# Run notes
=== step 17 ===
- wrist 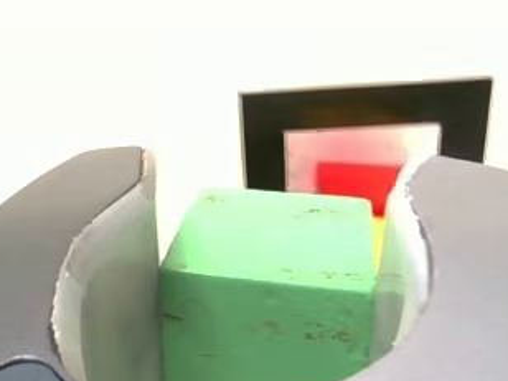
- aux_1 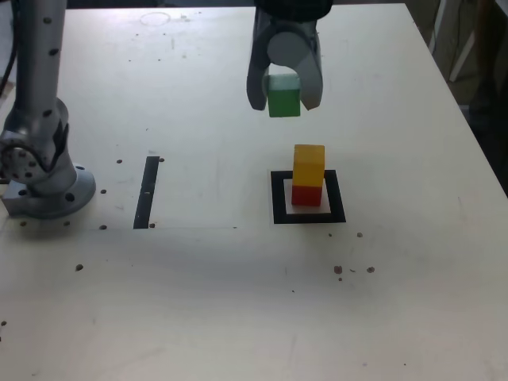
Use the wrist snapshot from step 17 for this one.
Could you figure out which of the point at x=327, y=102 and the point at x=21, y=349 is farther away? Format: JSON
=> {"estimate": "point at x=327, y=102"}
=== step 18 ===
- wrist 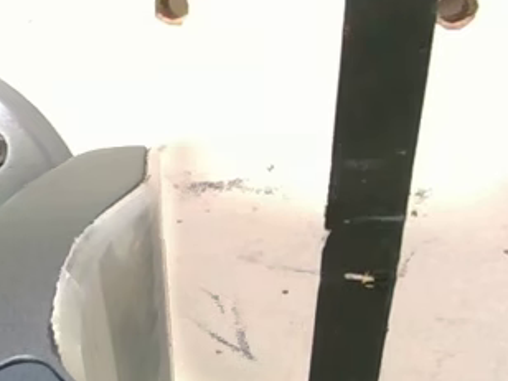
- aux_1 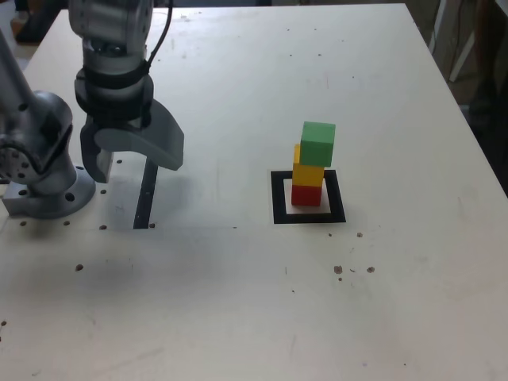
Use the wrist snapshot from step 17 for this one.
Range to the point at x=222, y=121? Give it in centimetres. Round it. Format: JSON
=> {"estimate_cm": 27}
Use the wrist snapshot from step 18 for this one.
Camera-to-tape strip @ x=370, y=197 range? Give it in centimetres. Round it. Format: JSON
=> {"estimate_cm": 17}
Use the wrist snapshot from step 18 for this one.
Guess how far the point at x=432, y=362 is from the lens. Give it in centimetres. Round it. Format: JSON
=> {"estimate_cm": 19}
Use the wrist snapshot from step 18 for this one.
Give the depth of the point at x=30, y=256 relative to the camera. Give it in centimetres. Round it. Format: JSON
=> {"estimate_cm": 8}
